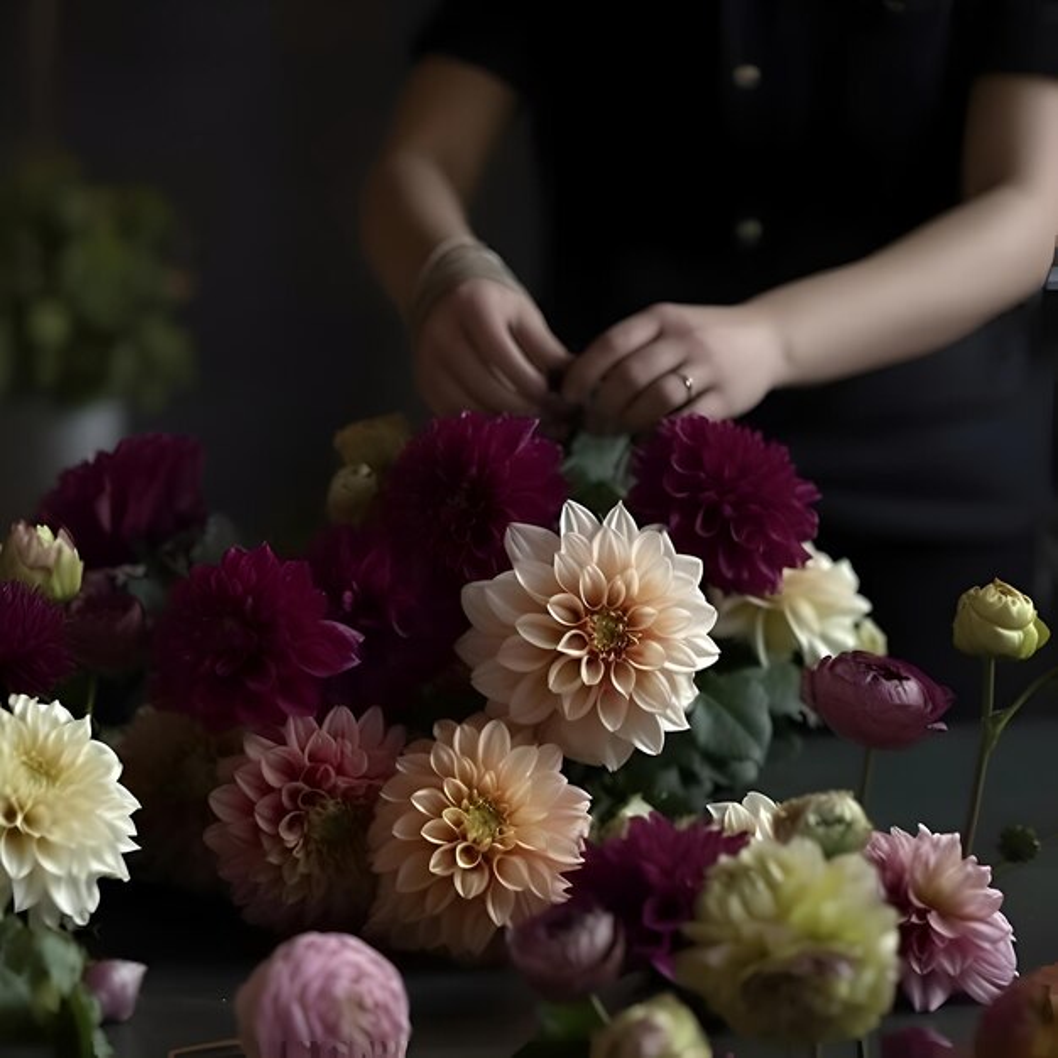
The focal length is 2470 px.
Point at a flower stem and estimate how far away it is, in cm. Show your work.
Position in the image: (981, 752)
Endpoints: (969, 854), (992, 658)
Size in the image = sqrt((992 - 969)**2 + (854 - 658)**2) = 197 px
Actual size ~ 8.7 cm
Depth = focal length * actual size / size in the image = 2470 * 8.7 / 197 = 109.1 cm
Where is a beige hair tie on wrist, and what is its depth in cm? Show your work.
Position in the image: (455, 272)
Endpoints: (411, 298), (497, 254)
Size in the image = sqrt((497 - 411)**2 + (298 - 254)**2) = 97 px
Actual size ~ 5.9 cm
Depth = focal length * actual size / size in the image = 2470 * 5.9 / 97 = 150.2 cm
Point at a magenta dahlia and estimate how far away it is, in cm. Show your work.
Position in the image: (305, 820)
Endpoints: (267, 925), (343, 707)
Size in the image = sqrt((343 - 267)**2 + (925 - 707)**2) = 231 px
Actual size ~ 10.7 cm
Depth = focal length * actual size / size in the image = 2470 * 10.7 / 231 = 114.4 cm
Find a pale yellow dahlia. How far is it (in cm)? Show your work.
Position in the image: (592, 636)
Endpoints: (507, 531), (680, 727)
Size in the image = sqrt((680 - 507)**2 + (727 - 531)**2) = 261 px
Actual size ~ 11.8 cm
Depth = focal length * actual size / size in the image = 2470 * 11.8 / 261 = 111.7 cm
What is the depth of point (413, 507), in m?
1.208
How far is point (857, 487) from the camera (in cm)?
154.9
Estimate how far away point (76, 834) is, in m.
1.044
